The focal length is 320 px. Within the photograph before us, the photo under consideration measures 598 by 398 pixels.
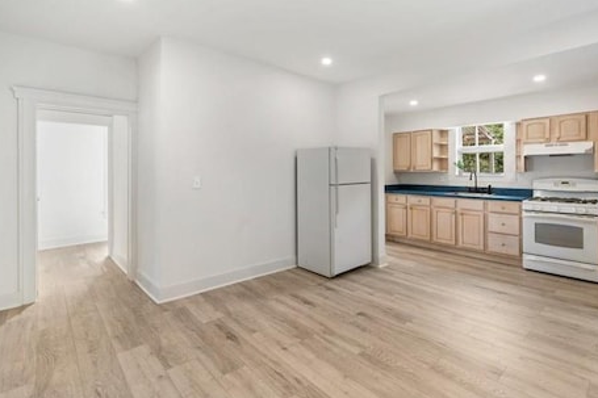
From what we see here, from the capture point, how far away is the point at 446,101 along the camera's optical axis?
16.2 feet

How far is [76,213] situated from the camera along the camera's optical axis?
621 cm

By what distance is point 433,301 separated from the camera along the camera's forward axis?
10.7 ft

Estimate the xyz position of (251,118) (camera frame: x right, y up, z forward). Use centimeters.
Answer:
(-55, 100, 399)

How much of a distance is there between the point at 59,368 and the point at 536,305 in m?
3.95

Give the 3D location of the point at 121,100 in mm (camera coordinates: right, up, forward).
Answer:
(-2021, 1170, 3944)

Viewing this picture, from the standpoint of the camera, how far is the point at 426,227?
5271mm

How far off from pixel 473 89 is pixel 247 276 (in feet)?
12.8

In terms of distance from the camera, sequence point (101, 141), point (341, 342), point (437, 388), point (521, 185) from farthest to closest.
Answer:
1. point (101, 141)
2. point (521, 185)
3. point (341, 342)
4. point (437, 388)

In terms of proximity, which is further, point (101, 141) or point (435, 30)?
point (101, 141)

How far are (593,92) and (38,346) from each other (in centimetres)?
659

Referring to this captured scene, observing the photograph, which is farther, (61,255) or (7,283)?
(61,255)

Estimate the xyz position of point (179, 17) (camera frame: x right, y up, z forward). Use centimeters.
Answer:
(-104, 162, 287)

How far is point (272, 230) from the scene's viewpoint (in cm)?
431

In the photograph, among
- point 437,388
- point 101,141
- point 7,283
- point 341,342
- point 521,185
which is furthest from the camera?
point 101,141

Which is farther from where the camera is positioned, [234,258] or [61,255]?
[61,255]

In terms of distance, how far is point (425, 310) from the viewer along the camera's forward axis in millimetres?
3059

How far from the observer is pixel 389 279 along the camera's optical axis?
396 centimetres

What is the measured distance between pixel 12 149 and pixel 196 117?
5.58ft

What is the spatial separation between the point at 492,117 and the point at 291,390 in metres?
4.98

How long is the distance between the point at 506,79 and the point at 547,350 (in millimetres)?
2964

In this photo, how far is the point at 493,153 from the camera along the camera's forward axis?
5042mm

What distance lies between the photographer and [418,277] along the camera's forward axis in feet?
13.0
